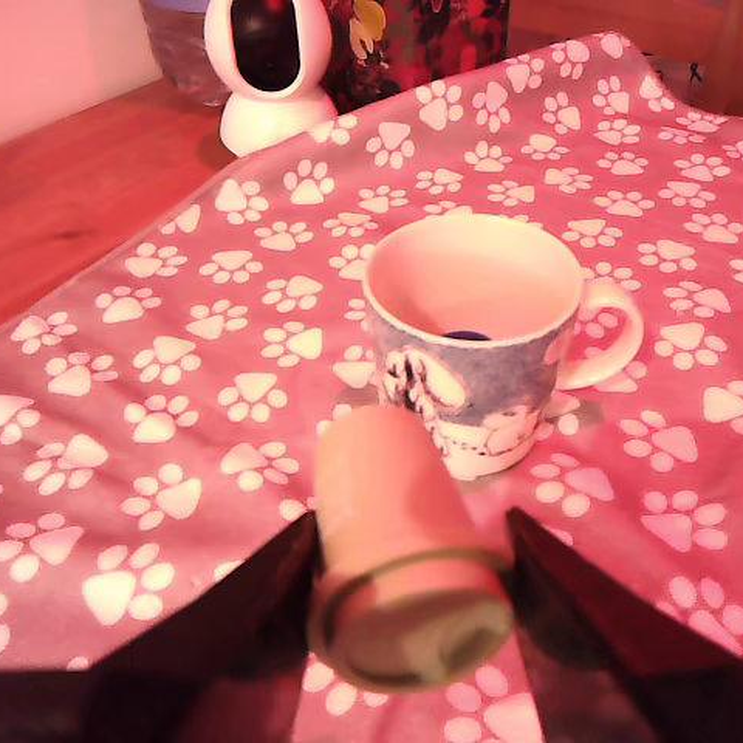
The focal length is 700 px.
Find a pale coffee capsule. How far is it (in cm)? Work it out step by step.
Location: (400, 550)
Endpoints: (322, 546), (505, 554)
Size in the image = sqrt((505 - 322)^2 + (554 - 546)^2) = 183 px
Actual size: about 2.7 cm
Distance = focal length * actual size / size in the image = 700 * 2.7 / 183 = 10.3 cm
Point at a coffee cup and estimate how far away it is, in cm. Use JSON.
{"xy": [477, 349], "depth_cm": 23.6}
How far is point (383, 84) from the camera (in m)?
0.480
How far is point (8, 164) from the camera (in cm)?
50.0
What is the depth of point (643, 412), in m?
0.314
